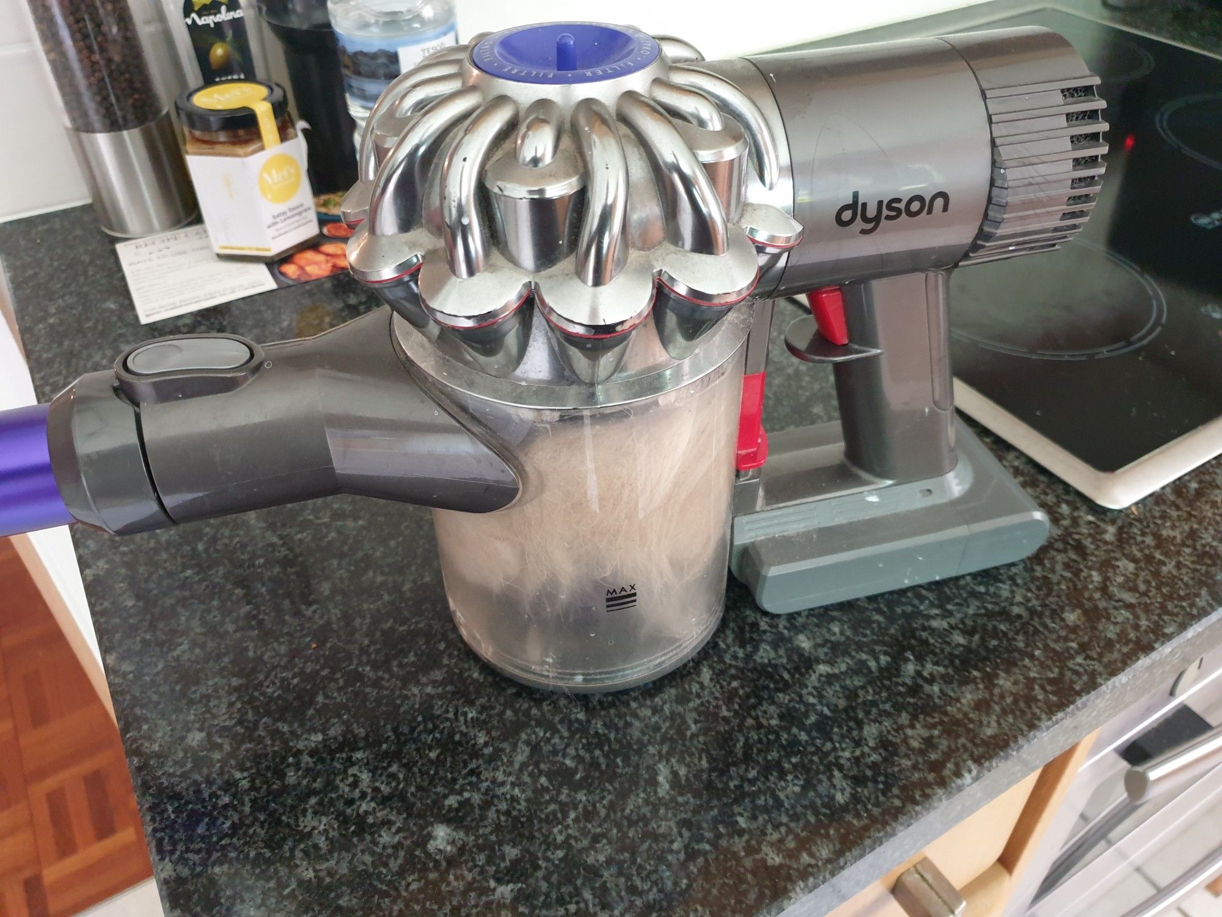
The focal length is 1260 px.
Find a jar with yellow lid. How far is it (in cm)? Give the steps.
Position in the image: (247, 169)
Edge pixels: (220, 83), (275, 258)
Apparent size = sqrt((275 - 220)^2 + (258 - 83)^2) = 183 px
Physical size: about 10.1 cm
Depth = focal length * physical size / apparent size = 1260 * 10.1 / 183 = 69.5 cm
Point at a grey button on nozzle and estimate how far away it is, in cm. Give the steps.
Position in the image: (188, 356)
Edge pixels: (127, 360), (249, 349)
Apparent size = sqrt((249 - 127)^2 + (360 - 349)^2) = 122 px
Physical size: about 3.9 cm
Depth = focal length * physical size / apparent size = 1260 * 3.9 / 122 = 40.3 cm
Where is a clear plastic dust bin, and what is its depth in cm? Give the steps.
Position in the image: (599, 521)
Edge pixels: (522, 678), (727, 319)
Apparent size = sqrt((727 - 522)^2 + (678 - 319)^2) = 413 px
Physical size: about 14.3 cm
Depth = focal length * physical size / apparent size = 1260 * 14.3 / 413 = 43.6 cm
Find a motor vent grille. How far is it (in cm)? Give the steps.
Position in the image: (1041, 166)
Edge pixels: (1009, 257), (1068, 81)
Apparent size = sqrt((1068 - 1009)^2 + (257 - 81)^2) = 186 px
Physical size: about 6.4 cm
Depth = focal length * physical size / apparent size = 1260 * 6.4 / 186 = 43.4 cm
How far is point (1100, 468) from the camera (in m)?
0.573
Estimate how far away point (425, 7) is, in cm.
70.0
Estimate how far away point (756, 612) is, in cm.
51.7
